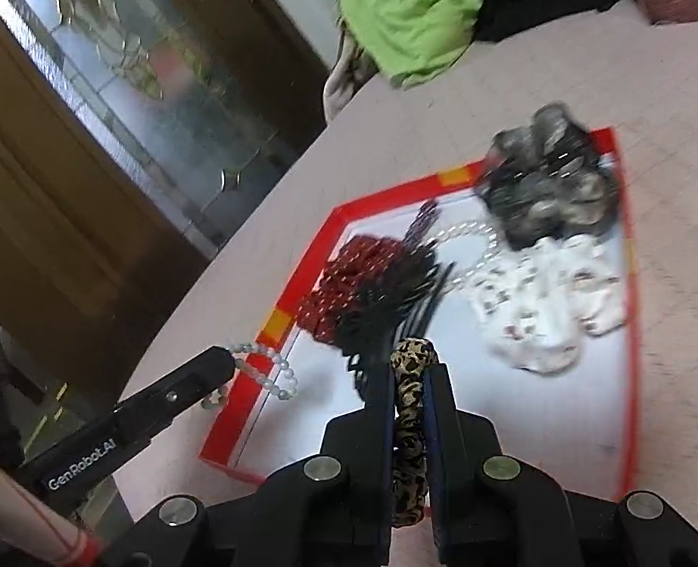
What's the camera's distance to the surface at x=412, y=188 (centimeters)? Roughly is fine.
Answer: 39 centimeters
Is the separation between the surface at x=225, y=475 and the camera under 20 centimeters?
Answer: No
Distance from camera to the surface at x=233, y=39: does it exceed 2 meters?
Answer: No
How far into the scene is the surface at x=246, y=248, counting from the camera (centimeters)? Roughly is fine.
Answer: 62 centimeters
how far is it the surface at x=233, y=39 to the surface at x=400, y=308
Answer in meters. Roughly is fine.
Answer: 1.01 meters
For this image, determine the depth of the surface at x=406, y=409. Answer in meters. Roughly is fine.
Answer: 0.11 meters
